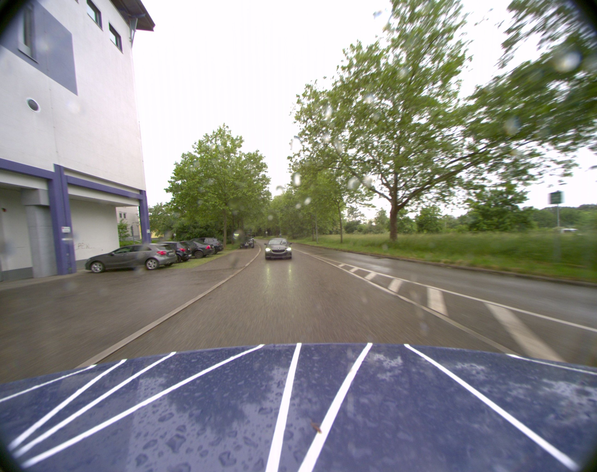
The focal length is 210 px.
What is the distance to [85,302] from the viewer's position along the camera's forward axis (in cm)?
630

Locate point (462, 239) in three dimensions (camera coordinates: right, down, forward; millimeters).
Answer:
(9713, 50, 12525)

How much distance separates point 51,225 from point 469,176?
27.4 metres

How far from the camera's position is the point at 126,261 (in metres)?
11.0

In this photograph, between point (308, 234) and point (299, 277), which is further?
point (308, 234)

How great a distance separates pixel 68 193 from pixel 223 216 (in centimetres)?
1964

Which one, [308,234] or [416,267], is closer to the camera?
[416,267]

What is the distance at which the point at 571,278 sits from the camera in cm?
574

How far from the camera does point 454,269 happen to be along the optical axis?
862cm

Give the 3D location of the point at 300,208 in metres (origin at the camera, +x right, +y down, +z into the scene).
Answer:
(0.14, -4.69, 33.30)

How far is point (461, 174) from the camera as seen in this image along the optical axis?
52.4ft

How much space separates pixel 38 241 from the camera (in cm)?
1047

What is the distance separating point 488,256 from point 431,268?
2.57m

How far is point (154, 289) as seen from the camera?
7526 mm

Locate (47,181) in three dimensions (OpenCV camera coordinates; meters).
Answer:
(-12.46, -2.83, 10.37)

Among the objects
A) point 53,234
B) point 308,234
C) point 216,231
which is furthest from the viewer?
point 308,234

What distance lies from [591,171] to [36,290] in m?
19.2

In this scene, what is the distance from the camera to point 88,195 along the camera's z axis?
42.4 ft

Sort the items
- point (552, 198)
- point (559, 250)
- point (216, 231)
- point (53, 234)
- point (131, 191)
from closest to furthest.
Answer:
point (552, 198)
point (559, 250)
point (53, 234)
point (131, 191)
point (216, 231)

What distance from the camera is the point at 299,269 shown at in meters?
10.8

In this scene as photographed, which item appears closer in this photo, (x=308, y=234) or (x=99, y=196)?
(x=99, y=196)

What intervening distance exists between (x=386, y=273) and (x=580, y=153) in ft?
32.2

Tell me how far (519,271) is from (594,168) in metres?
3.39
